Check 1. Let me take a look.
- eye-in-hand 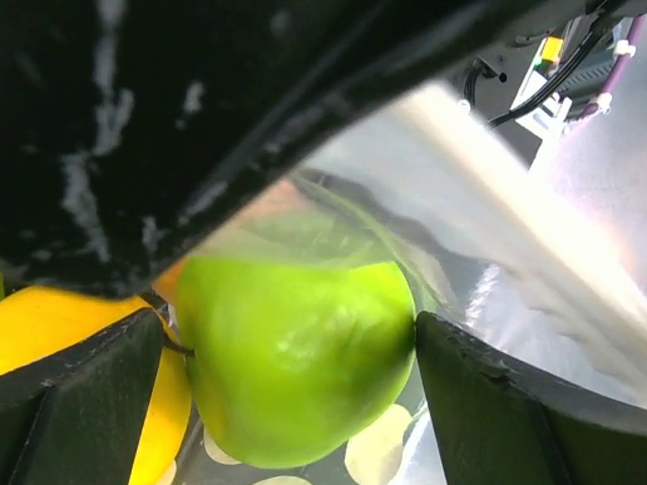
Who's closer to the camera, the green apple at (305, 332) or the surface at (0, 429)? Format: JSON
{"answer": "surface at (0, 429)"}

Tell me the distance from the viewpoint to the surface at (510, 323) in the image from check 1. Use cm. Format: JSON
{"answer_cm": 33.2}

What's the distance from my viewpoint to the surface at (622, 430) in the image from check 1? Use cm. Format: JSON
{"answer_cm": 6.4}

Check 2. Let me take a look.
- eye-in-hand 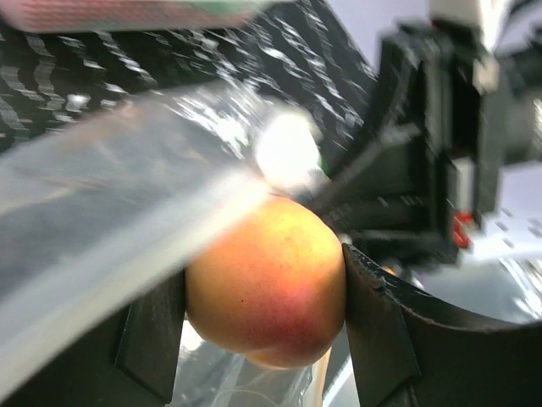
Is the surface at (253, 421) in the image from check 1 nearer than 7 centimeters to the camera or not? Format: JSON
{"answer": false}

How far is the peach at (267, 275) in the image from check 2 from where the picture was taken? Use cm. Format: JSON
{"answer_cm": 11.2}

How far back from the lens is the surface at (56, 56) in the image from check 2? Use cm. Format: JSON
{"answer_cm": 35.0}

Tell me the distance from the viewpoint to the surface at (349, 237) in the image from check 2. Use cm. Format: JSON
{"answer_cm": 20.9}

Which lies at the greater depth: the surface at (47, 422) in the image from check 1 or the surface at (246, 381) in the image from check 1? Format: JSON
{"answer": "surface at (246, 381) in the image from check 1"}

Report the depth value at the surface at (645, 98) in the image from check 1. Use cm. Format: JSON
{"answer_cm": 37.1}

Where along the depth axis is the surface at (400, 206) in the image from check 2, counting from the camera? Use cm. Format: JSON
{"answer_cm": 18.7}

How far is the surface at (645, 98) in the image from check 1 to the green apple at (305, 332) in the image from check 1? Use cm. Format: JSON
{"answer_cm": 35.6}

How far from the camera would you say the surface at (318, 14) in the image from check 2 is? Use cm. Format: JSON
{"answer_cm": 56.3}

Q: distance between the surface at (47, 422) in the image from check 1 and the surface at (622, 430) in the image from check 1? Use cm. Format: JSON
{"answer_cm": 8.9}

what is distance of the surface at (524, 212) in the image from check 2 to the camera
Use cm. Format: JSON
{"answer_cm": 35.8}

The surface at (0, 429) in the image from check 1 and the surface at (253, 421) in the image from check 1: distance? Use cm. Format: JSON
{"answer_cm": 8.7}

